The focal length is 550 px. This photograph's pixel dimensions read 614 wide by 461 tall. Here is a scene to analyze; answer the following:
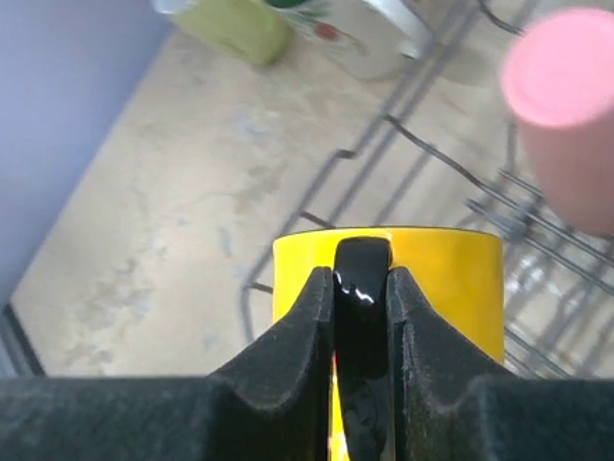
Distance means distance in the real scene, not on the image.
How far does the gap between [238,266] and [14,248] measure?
1.332 ft

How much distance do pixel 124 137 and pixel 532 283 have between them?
53.6 cm

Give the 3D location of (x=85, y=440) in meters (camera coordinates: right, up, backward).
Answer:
(-0.013, -0.013, -0.034)

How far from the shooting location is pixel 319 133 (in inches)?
19.66

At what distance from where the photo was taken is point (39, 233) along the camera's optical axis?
2.527 ft

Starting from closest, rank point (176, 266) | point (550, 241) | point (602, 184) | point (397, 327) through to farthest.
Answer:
point (397, 327), point (602, 184), point (550, 241), point (176, 266)

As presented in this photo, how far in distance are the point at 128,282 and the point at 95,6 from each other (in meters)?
0.334

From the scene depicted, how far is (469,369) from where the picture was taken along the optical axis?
3.07 inches

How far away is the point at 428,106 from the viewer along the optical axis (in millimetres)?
434

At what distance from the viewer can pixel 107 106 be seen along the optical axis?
2.416 feet

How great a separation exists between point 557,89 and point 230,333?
1.176 feet

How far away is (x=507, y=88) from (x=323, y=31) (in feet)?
0.679

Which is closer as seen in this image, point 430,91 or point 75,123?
point 430,91

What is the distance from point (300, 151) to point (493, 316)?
353 mm

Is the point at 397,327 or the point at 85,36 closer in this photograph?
the point at 397,327

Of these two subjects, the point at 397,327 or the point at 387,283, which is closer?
the point at 397,327

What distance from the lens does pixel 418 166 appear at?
1.391 feet

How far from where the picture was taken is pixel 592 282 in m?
0.317

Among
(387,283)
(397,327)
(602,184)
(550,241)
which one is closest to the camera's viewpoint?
(397,327)

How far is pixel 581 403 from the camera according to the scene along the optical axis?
0.032 metres

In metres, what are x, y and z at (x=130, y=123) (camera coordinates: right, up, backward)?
(-0.217, 0.133, -0.699)

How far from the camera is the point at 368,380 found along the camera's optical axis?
0.133 m

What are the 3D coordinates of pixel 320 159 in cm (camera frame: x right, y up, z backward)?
(1.3, 6.3, -49.0)
